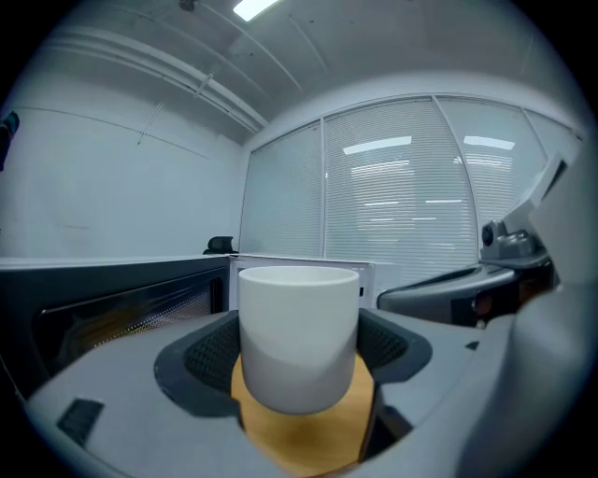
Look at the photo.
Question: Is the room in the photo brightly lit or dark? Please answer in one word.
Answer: Bright

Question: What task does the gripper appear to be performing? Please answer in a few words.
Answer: Gripping a white cup

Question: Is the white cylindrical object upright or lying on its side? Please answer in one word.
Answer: Upright

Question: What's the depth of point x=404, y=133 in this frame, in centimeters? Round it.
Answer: 79 cm

